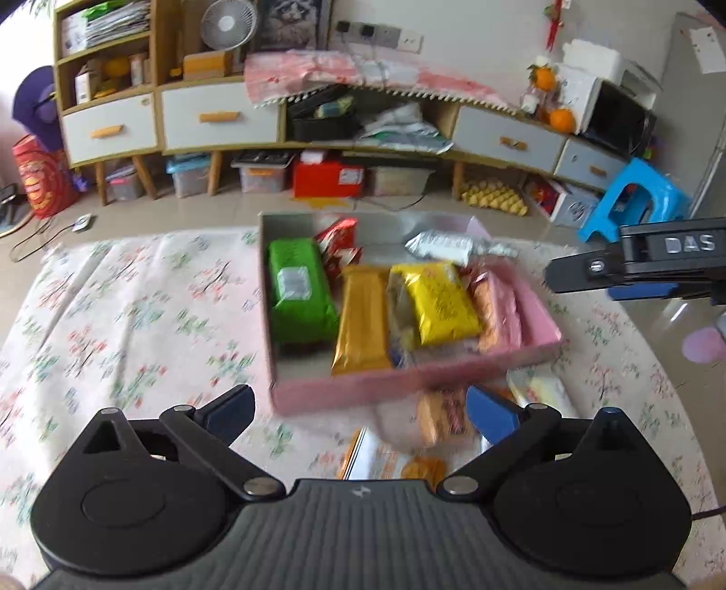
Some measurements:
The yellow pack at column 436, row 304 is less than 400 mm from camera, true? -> Yes.
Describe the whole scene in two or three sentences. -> A dark gripper reaches over a table with a floral cloth, where an open pink-edged container holds colourful packets and a few more packets lie in front of it. Behind the table, a low cabinet with pale drawers runs along the wall, with a fan, a microwave and other household items on it. Plastic bins and boxes are stored underneath the cabinet.
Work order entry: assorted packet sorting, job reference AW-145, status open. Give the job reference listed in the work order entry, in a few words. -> AW-145
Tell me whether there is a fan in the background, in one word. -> Yes
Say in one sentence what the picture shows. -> The picture shows a gripper's view of assorted packets in and around an open container on a flower-patterned tablecloth in a room.
